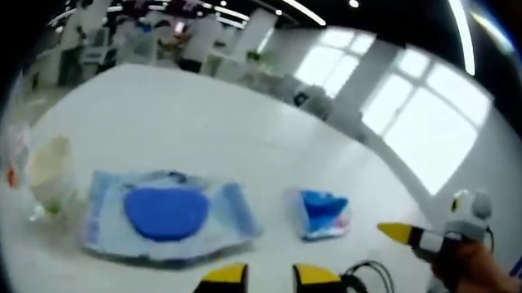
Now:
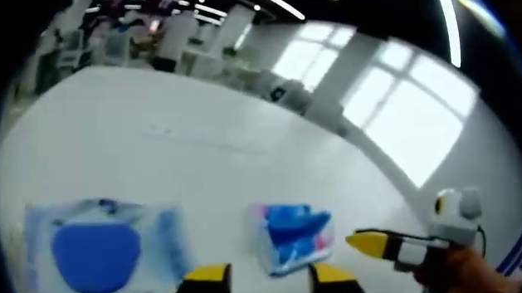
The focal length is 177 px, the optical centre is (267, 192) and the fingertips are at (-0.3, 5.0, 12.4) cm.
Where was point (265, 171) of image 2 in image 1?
[296, 164]
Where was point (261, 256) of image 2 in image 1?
[295, 223]
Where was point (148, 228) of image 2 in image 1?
[215, 195]
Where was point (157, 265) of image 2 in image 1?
[223, 222]
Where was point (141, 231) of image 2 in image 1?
[209, 197]
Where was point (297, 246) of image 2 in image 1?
[322, 221]
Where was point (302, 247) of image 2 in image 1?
[325, 223]
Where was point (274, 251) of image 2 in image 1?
[307, 220]
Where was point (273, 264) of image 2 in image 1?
[305, 231]
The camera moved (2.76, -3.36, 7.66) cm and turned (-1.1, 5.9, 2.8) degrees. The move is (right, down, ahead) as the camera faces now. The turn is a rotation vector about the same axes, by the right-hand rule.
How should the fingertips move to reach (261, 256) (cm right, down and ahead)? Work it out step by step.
Same point in image 1: (295, 223)
Lens distortion: small
Without the rotation = (295, 223) rotated by (1.1, -5.9, -2.8) degrees = (278, 218)
Shift in y = 218 − 256 = -38 px
Pixels from centre = 218 − 192 = 26 px
Depth = (focal length × move down − pixels from centre × move ahead) / shift = (177 × (-3.36) − 26 × 7.66) / (-38) = (-594.72 − 199.16) / (-38) = -793.88 / (-38) = 20.9 cm
Right of the camera ≈ -0.9 cm
Down from the camera ≈ 7.9 cm
From the fingertips = (right, down, depth) − fingertips = (-0.9, 7.9, 20.9) − (-0.3, 5.0, 12.4) = (-0.6, 2.9, 8.5) cm
Between the fingers? no
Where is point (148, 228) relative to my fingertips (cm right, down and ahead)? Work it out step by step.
Same point in image 1: (215, 195)
Lens distortion: too large to triangulate
Depth by eye ≈ 15.0 cm
Right of the camera ≈ -12.3 cm
Down from the camera ≈ 3.7 cm
From the fingertips = (right, down, depth) − fingertips = (-12.3, 3.7, 15.0) − (-0.3, 5.0, 12.4) = (-12.0, -1.3, 2.6) cm
Between the fingers? no
